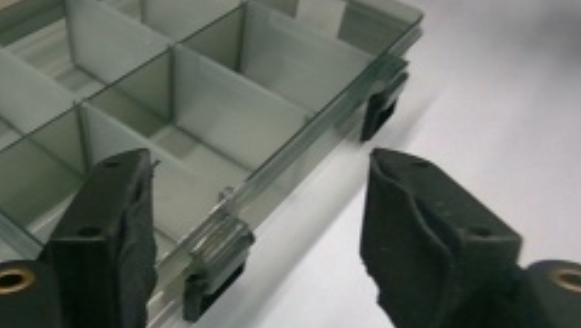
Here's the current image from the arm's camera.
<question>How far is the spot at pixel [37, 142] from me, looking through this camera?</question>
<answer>Its depth is about 166 millimetres.</answer>
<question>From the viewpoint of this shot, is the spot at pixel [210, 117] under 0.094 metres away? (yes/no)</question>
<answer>No</answer>
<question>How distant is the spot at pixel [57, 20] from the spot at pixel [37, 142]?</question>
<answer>approx 89 millimetres</answer>
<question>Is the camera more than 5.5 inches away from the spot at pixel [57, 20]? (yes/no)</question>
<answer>Yes</answer>
